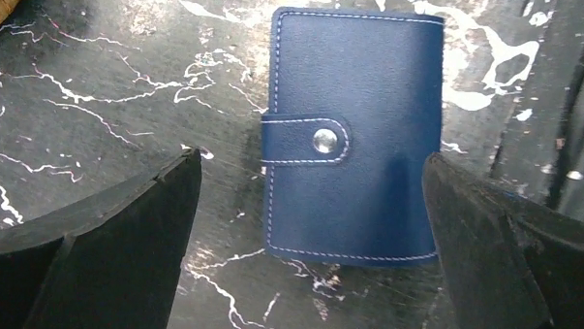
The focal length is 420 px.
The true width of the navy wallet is 7.4 cm.
